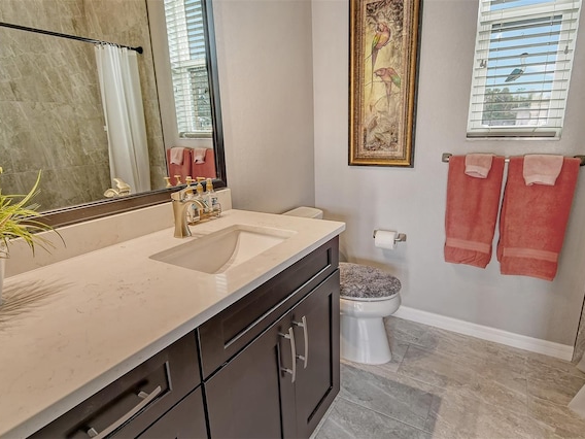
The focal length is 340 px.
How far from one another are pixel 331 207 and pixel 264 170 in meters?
0.69

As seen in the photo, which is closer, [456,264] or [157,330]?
[157,330]

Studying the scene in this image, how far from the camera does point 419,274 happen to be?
2174 millimetres

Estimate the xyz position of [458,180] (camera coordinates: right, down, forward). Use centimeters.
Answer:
(91, -21, 184)

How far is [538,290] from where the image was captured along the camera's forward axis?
6.07 ft

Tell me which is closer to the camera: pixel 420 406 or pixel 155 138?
pixel 155 138

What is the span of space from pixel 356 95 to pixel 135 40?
1274 millimetres

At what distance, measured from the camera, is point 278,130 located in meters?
1.94

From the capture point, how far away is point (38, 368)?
571 mm

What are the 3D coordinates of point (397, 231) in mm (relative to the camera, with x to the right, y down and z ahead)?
(671, 76, 2169)

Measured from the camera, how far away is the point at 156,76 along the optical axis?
1318 millimetres

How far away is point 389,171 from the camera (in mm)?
2114

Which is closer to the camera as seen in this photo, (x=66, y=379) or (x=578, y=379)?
(x=66, y=379)

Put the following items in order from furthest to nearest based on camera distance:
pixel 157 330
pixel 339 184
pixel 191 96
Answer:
1. pixel 339 184
2. pixel 191 96
3. pixel 157 330

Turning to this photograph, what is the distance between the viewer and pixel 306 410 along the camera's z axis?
1.27m

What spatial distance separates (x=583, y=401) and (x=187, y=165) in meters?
2.05

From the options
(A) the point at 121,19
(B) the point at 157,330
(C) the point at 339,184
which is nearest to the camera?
(B) the point at 157,330

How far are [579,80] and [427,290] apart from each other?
1335mm

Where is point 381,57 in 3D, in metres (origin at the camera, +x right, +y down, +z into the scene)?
(0.51, -0.93, 1.94)

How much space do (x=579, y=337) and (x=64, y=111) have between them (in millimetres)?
2491

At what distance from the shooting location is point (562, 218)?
1.63 meters

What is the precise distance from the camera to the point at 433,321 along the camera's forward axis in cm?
219

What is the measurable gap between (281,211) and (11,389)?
1584mm
